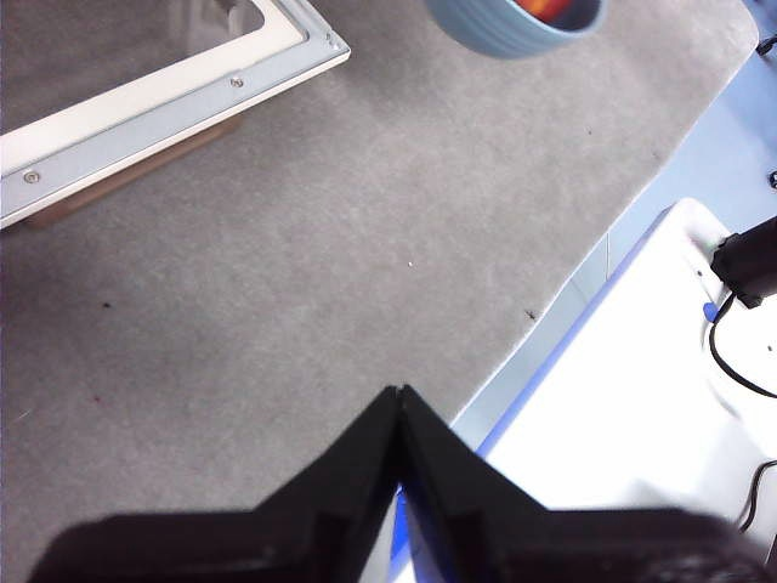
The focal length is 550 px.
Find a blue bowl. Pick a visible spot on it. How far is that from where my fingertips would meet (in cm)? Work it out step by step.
Where the fingertips would meet: at (402, 424), depth: about 12.3 cm
Blue bowl: at (494, 27), depth: about 29.4 cm
Ahead = object depth - fingertip depth = 29.4 - 12.3 = 17.1 cm
Right of the fingertips: about 5.0 cm
Down from the fingertips: about -17.0 cm
Straight-line distance = sqrt(ahead^2 + right^2 + down^2) = sqrt(17.1^2 + 5.0^2 + (-17.0)^2) = 24.6 cm
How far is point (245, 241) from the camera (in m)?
0.336
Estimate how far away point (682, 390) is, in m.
0.442
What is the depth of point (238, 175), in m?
0.349
